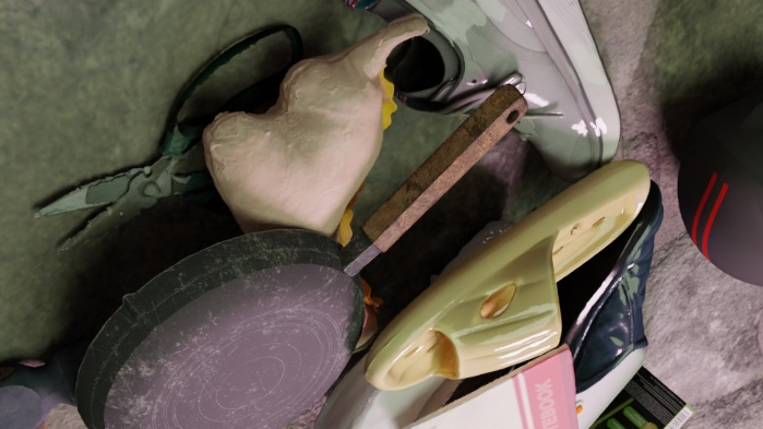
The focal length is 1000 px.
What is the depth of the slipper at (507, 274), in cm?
72.1
